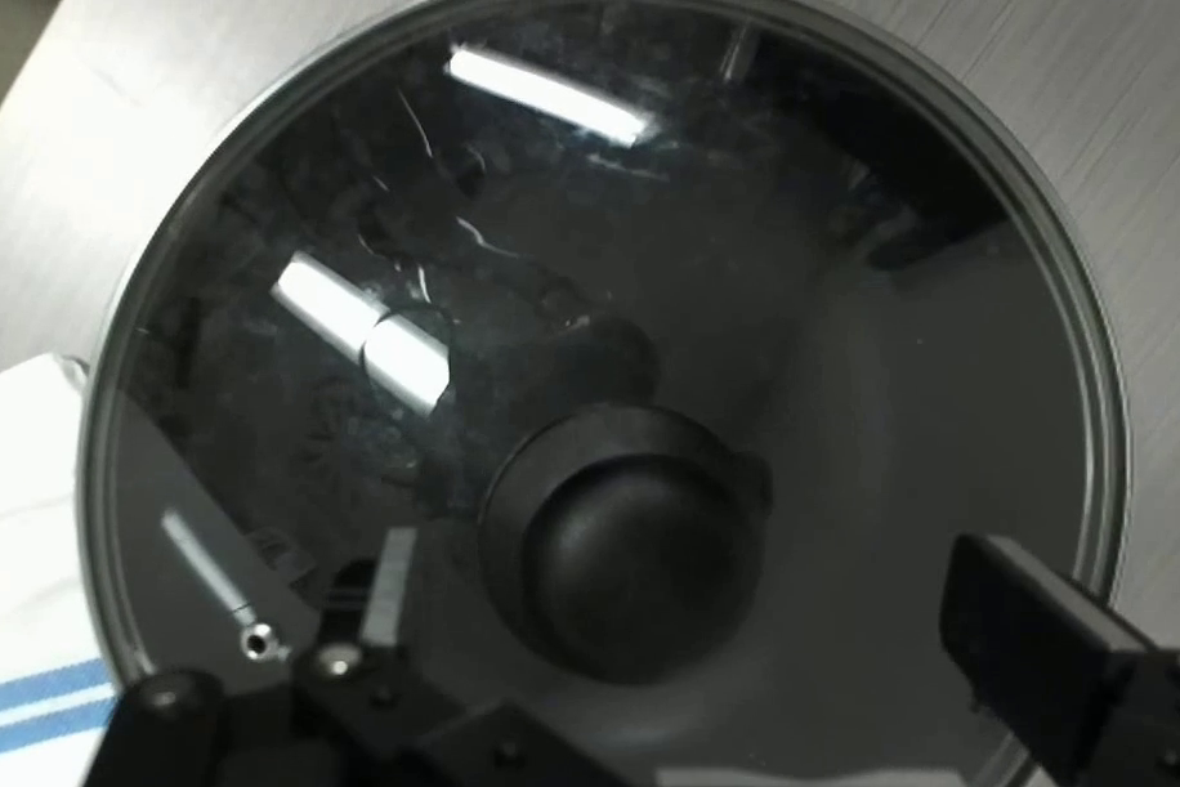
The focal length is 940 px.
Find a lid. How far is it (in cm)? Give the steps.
Location: (438, 420)
Endpoints: (96, 374), (1116, 399)
Span in pixels = sqrt((1116 - 96)^2 + (399 - 374)^2) = 1020 px
True span ≈ 22.9 cm
Distance from the camera = focal length * true span / span in pixels = 940 * 22.9 / 1020 = 21.1 cm
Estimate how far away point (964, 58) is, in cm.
31.0
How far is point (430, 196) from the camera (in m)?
0.210
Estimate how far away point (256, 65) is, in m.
0.310
